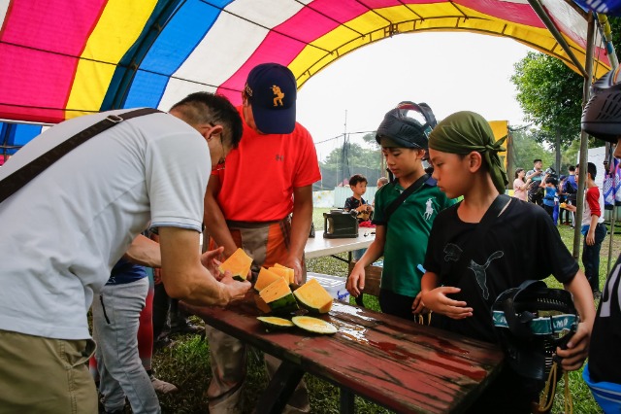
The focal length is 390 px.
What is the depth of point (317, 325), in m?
1.654
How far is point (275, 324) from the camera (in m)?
1.649
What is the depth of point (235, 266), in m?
2.082
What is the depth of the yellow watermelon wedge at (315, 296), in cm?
189.6
